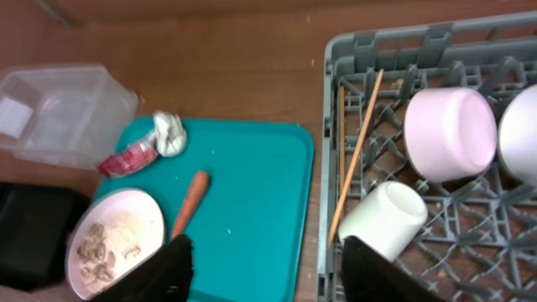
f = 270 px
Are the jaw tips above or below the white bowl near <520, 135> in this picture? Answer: Below.
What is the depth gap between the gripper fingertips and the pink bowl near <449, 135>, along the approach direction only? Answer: 204 mm.
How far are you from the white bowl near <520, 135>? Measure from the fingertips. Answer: 340 mm.
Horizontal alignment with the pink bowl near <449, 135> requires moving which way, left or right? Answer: Right.
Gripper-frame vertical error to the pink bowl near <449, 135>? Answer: 37 mm down.
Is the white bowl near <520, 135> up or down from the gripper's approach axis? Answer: Down.
